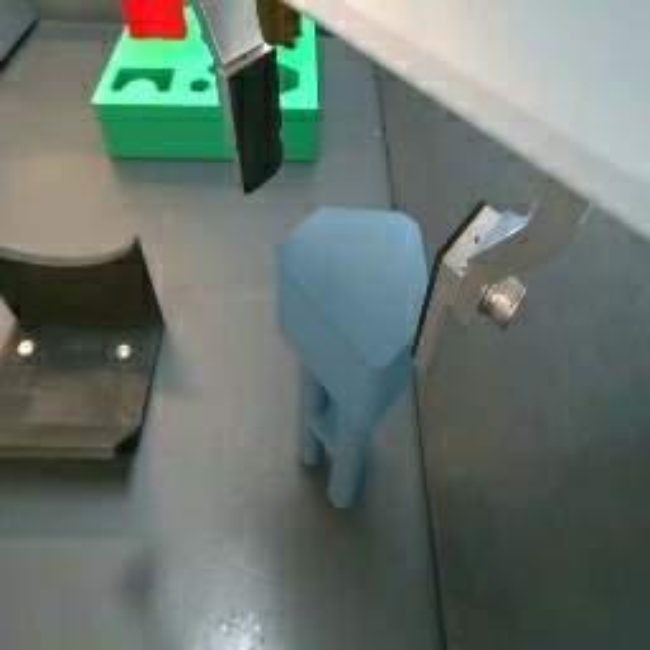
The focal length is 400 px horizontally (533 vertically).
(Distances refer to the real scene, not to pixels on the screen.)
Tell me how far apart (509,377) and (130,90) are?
41.1 centimetres

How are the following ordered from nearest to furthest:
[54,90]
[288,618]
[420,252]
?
[420,252] < [288,618] < [54,90]

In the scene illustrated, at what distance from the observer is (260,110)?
0.145 meters

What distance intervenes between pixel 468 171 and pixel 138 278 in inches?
10.99

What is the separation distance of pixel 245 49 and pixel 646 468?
225 millimetres

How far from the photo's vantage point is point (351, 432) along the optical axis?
200 mm

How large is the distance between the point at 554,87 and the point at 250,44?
105 millimetres

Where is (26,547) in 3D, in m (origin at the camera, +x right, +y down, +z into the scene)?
(-0.185, 0.106, 0.249)

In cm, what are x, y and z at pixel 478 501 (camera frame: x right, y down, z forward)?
(9.9, 8.1, 24.2)

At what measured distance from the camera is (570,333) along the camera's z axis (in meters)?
0.234

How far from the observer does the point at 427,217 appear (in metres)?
0.363

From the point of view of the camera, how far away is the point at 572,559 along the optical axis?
0.197 m

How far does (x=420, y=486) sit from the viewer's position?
28.0 centimetres

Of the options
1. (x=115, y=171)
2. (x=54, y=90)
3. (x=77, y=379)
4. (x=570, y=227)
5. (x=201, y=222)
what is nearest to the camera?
(x=570, y=227)

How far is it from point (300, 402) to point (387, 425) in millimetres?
91

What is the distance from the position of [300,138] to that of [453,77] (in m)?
0.374

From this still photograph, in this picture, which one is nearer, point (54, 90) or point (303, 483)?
point (303, 483)

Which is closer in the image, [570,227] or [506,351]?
[570,227]

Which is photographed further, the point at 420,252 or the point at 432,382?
the point at 432,382

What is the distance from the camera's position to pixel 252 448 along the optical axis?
11.32 inches

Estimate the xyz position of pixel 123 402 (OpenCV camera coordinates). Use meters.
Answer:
(-0.144, 0.043, 0.292)

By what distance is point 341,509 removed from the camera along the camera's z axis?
0.886 ft

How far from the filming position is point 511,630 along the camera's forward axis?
206 millimetres
